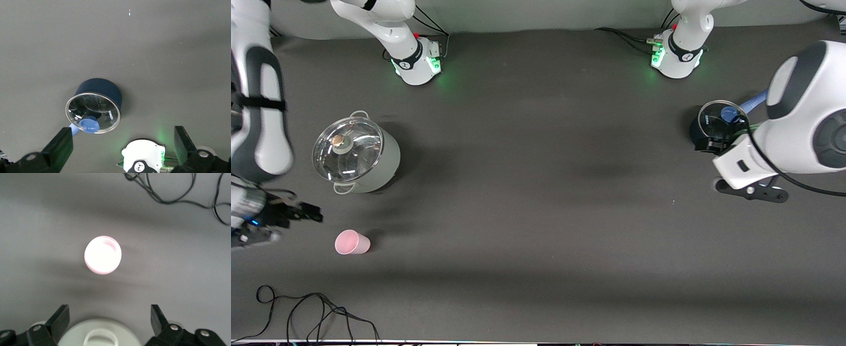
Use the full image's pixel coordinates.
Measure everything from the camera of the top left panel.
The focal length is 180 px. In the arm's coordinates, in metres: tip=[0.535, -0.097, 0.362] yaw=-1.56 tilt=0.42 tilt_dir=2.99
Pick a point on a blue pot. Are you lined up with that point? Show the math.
Blue pot: at (96, 105)
Where the gripper would land: (140, 30)
Error right in the picture ≈ -0.124 m
Error up in the picture ≈ -0.201 m
Picture right, in the arm's axes = (cos(yaw), sin(yaw)) = (cos(-1.56), sin(-1.56)) = (0.011, -1.000)
Picture up, in the arm's axes = (-sin(yaw), cos(yaw)) = (1.000, 0.011)
Move = error right × picture right + error up × picture up = -0.124 × (0.011, -1.000) + (-0.201) × (1.000, 0.011) = (-0.202, 0.122) m
New position = tip + move = (0.535, -0.097) + (-0.202, 0.122) = (0.333, 0.025) m
Length of the move = √((-0.202)² + 0.122²) = 0.236 m
Lined up (within 0.02 m)? 0.236 ≥ 0.02, so no
